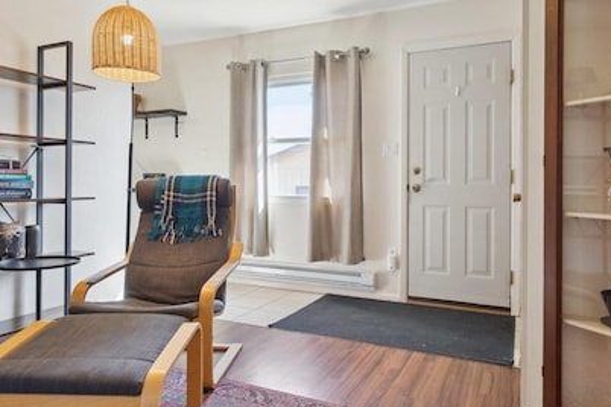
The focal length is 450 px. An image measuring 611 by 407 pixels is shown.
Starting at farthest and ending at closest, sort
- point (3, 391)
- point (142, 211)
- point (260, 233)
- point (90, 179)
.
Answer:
point (260, 233) → point (90, 179) → point (142, 211) → point (3, 391)

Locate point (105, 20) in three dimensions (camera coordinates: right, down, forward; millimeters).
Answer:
(-1033, -952, 2313)

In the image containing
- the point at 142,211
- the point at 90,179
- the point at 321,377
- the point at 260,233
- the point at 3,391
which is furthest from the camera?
the point at 260,233

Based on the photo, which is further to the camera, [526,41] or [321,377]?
[321,377]

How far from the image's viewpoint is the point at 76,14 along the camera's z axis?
3.06m

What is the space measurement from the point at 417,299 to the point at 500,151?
4.44 feet

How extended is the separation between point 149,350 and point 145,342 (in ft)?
0.20

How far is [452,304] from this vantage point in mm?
3587

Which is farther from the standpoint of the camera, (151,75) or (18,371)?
(151,75)

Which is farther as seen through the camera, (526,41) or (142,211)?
(142,211)

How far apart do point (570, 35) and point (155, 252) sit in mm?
2211

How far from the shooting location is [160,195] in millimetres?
2671

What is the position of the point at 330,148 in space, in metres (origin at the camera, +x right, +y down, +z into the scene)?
(0.22, -0.48, 3.85)

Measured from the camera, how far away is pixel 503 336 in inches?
112

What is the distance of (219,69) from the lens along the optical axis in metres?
4.44

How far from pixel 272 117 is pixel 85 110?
1636 millimetres

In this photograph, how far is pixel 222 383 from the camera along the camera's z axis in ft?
7.22

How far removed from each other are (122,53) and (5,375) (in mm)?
1542

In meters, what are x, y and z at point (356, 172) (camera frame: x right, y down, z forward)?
(0.42, -0.26, 3.73)

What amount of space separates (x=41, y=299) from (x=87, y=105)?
133 centimetres

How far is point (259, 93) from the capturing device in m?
4.12

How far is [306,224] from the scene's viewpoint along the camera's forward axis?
4.13 meters

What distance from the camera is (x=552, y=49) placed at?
1488mm
